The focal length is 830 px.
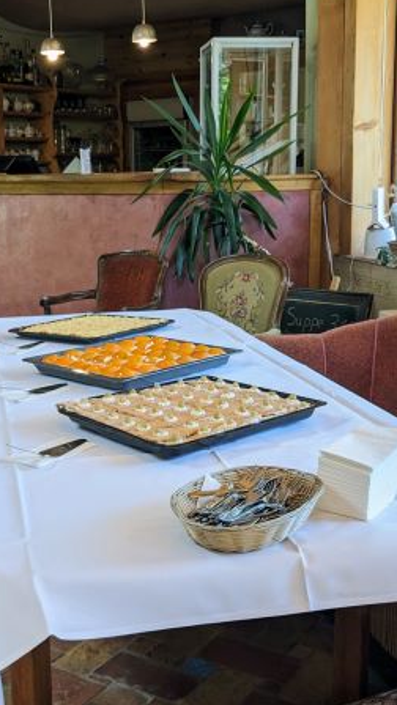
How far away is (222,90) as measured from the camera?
222 inches

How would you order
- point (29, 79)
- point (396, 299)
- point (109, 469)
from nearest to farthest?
point (109, 469), point (396, 299), point (29, 79)

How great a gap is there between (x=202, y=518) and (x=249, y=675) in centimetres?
109

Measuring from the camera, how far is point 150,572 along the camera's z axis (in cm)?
115

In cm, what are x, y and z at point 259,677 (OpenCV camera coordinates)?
(16, 84, 212)

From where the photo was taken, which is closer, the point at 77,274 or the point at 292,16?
the point at 77,274

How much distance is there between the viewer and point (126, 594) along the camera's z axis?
3.73 ft

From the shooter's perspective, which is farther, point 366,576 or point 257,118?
point 257,118

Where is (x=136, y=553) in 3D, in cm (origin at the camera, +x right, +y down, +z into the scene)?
(-9, 29, 119)

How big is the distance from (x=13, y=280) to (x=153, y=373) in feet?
12.0

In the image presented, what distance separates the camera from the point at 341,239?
466cm

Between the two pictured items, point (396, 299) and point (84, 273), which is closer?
point (396, 299)

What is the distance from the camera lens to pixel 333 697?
4.83 feet

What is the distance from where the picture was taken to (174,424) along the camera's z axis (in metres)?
1.65

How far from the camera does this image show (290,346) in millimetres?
2842

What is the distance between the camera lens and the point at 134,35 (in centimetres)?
610

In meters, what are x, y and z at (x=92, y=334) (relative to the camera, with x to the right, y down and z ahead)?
(-0.33, -0.06, 2.60)

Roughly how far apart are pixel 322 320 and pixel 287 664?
213 cm

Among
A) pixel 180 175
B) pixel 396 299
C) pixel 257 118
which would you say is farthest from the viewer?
pixel 257 118

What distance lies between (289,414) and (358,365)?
44.8 inches

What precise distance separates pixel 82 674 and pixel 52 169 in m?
7.30

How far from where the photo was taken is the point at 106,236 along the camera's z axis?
16.9 feet

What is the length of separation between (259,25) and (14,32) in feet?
8.84
